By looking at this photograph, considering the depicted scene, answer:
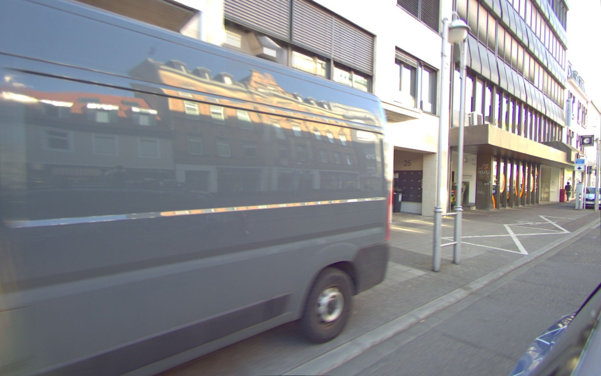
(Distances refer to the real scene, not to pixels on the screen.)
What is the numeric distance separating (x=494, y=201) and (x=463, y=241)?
37.2ft

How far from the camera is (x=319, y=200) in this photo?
270cm

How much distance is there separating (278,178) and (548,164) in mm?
32979

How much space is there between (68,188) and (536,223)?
14.8 metres

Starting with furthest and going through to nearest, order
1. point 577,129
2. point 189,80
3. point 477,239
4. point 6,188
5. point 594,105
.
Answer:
point 594,105
point 577,129
point 477,239
point 189,80
point 6,188

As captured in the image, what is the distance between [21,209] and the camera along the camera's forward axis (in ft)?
4.66

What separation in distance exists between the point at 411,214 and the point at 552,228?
183 inches

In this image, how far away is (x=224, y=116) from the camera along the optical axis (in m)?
2.12

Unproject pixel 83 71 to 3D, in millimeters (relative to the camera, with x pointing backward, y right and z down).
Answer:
(-1588, -1090, -554)

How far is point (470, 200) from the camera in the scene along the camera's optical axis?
17.5 m

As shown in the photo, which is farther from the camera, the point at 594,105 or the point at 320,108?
the point at 594,105

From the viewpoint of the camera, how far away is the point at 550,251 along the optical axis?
7290 mm

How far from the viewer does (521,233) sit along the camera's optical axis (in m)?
9.29

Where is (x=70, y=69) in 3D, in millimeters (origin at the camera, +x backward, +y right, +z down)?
(-1536, -1115, -548)

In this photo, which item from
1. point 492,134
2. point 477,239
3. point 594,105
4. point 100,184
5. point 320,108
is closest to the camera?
point 100,184

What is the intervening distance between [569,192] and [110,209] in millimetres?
36581

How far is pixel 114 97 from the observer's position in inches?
66.1

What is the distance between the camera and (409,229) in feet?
30.3

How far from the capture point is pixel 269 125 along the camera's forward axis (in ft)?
7.71

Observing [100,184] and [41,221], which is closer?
[41,221]

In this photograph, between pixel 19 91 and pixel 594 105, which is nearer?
pixel 19 91

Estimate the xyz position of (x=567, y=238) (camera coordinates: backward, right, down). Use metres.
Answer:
(-8.82, 7.68, 1.48)

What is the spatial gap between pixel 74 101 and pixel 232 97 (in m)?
0.92
